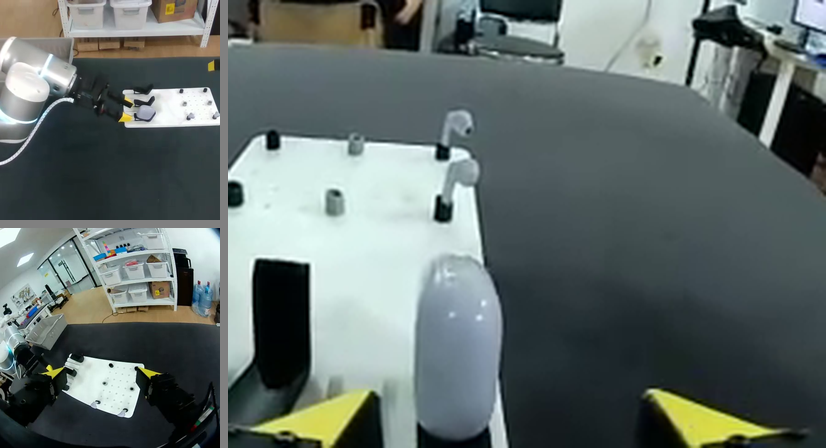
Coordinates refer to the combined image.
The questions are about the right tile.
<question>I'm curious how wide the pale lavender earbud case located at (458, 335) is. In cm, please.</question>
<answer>Approx. 2.2 cm</answer>
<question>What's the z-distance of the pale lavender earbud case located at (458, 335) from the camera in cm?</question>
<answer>Approx. 12.7 cm</answer>
